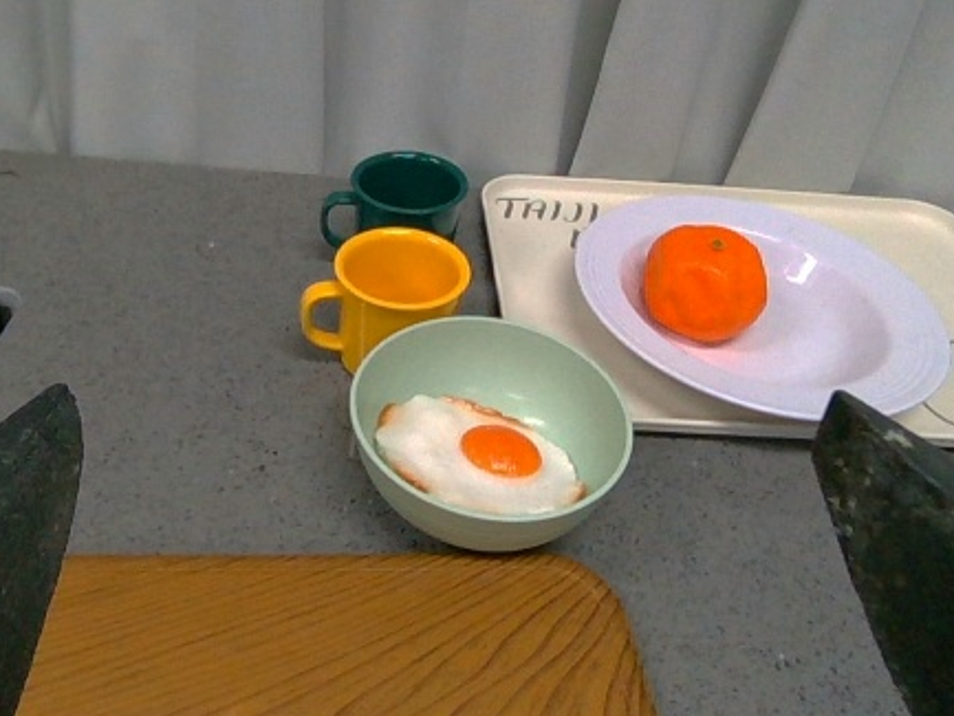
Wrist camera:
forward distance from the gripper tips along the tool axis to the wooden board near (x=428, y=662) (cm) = 14.7
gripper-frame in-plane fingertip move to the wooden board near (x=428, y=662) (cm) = 1.8 right; 25.4 down
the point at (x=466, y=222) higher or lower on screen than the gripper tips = higher
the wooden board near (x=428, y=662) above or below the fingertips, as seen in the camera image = below
